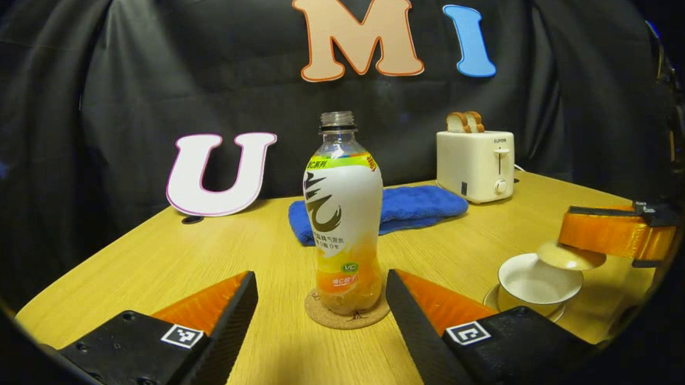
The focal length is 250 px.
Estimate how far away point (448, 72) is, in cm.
60.6
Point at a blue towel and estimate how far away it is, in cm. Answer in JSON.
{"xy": [419, 206], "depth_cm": 36.8}
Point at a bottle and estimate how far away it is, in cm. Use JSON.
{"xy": [343, 181], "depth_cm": 15.7}
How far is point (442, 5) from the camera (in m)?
0.557
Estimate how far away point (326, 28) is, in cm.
57.1
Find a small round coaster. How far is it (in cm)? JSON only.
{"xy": [368, 317], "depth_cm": 18.2}
